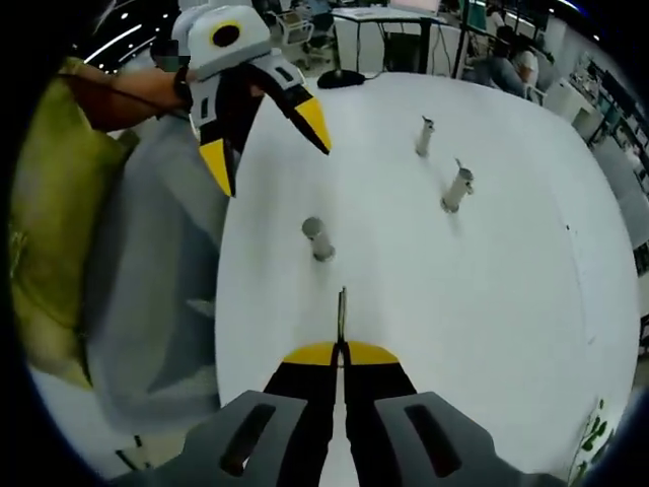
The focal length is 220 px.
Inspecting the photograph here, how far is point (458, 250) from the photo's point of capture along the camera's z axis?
22.8 centimetres

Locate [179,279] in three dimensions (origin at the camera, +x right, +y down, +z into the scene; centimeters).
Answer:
(-20.0, 4.1, 22.7)

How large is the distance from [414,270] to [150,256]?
0.314 meters

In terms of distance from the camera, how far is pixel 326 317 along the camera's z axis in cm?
21.9

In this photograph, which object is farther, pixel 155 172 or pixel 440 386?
pixel 155 172

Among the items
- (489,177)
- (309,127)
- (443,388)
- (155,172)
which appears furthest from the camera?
(489,177)

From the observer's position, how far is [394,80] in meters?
0.391

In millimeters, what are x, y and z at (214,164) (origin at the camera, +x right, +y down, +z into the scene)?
(-89, -62, 135)

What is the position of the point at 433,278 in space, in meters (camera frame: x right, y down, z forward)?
(0.111, 0.034, 0.220)

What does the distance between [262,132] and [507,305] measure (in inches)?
18.93

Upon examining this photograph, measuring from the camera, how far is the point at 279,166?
30.7 cm

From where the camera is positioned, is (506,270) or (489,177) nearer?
(506,270)

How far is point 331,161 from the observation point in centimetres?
29.8

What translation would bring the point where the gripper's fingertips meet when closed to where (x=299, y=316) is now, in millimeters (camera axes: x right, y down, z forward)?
(-41, 11, 97)

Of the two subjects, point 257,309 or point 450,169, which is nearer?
point 257,309

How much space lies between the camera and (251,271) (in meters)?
0.248

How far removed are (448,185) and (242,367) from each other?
35.4 cm

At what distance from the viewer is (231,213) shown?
0.285 meters

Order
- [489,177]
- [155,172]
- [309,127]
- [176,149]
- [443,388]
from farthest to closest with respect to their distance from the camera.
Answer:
[489,177]
[176,149]
[155,172]
[443,388]
[309,127]

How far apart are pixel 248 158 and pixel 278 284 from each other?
228 mm

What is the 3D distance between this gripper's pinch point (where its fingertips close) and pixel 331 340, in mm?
91

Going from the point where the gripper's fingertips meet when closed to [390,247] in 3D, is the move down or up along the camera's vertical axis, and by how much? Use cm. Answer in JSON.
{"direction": "up", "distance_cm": 6.3}

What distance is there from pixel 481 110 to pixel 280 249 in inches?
20.61

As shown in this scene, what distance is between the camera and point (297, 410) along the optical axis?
0.159 feet

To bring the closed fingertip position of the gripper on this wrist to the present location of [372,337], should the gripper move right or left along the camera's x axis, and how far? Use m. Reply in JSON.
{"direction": "right", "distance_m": 0.036}

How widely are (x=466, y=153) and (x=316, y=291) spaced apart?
319mm

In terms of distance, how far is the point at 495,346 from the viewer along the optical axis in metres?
0.179
